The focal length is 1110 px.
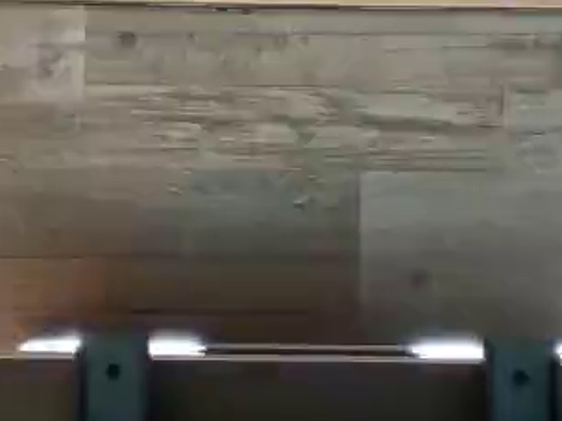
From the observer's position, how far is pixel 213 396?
26.13 inches

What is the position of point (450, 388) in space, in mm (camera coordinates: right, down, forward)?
(100, 105, 667)

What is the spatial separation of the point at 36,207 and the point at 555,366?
0.52 m

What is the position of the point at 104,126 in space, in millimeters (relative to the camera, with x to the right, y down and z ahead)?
(-158, -75, 989)

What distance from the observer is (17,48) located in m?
0.99

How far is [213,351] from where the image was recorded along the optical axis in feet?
2.29

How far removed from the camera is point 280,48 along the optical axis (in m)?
0.99

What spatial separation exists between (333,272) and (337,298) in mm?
23

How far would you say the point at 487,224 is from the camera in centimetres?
99.2

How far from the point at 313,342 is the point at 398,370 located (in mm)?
331

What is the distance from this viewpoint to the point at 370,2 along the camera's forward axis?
920 millimetres

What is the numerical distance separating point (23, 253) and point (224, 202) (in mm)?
187

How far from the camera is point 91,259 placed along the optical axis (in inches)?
39.07

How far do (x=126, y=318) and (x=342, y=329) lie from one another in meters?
0.19

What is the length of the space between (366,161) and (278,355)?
0.34 meters

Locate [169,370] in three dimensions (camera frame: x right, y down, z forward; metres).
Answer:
(-0.067, 0.095, 0.663)

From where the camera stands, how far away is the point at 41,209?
3.250ft

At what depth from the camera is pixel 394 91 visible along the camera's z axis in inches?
38.93
